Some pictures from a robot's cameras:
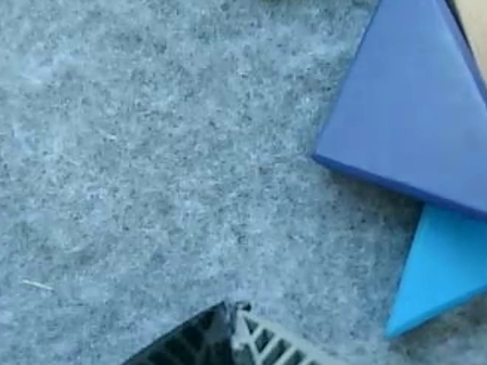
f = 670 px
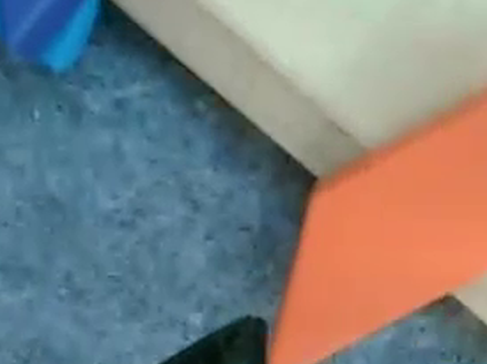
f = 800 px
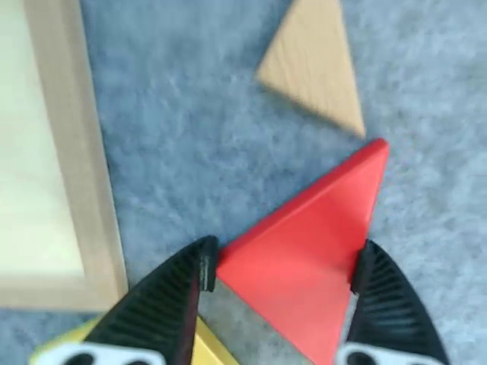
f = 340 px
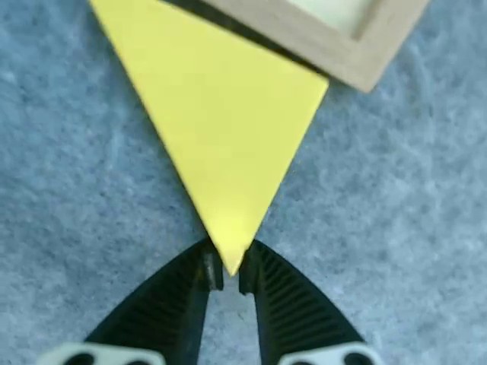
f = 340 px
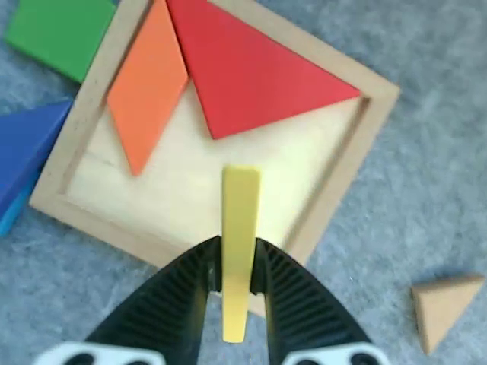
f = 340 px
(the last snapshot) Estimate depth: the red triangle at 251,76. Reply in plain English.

Somewhere near 147mm.

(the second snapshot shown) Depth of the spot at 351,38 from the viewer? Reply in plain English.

Around 129mm.

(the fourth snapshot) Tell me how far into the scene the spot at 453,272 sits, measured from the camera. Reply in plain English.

Close to 126mm.

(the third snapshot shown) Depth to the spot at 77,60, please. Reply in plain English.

Close to 92mm.

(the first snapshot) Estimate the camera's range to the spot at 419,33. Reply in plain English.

About 125mm.

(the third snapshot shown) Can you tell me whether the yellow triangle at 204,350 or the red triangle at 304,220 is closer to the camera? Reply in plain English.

I'd say the red triangle.

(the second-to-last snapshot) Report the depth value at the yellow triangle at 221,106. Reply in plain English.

I'd estimate 93mm.

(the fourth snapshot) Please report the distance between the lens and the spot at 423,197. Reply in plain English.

I'd estimate 114mm.

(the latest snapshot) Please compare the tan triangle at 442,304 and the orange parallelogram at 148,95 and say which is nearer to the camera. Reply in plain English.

The orange parallelogram, it seems.

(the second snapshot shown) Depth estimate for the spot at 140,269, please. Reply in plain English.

149mm.

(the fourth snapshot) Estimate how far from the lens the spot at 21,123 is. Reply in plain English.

Looks like 105mm.

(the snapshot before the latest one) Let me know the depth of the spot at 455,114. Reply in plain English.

That's 103mm.

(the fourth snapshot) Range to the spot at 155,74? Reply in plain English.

Looks like 90mm.

